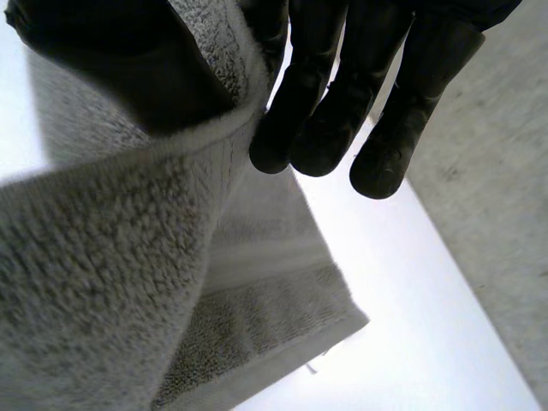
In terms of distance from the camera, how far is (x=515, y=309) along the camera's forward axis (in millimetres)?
517

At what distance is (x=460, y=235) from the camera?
1.887 feet

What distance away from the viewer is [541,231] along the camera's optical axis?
49.4 cm

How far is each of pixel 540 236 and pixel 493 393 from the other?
0.767 ft

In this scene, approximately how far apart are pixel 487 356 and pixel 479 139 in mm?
336

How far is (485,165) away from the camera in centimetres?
54.7

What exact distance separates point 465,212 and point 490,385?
0.856 feet

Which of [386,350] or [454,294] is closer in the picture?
[386,350]

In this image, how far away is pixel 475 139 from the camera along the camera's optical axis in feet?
1.83

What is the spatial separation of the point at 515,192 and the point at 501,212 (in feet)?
0.12

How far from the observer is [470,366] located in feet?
1.45

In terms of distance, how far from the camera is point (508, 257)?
524mm

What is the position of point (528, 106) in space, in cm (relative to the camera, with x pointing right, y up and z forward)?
(39.1, 14.6, 50.6)

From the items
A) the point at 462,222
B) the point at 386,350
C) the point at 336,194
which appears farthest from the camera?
the point at 462,222

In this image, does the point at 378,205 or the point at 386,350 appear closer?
the point at 386,350

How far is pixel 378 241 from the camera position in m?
0.46

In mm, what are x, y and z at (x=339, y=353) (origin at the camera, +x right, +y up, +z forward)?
(60, -133, 296)

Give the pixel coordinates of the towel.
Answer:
(112, 283)
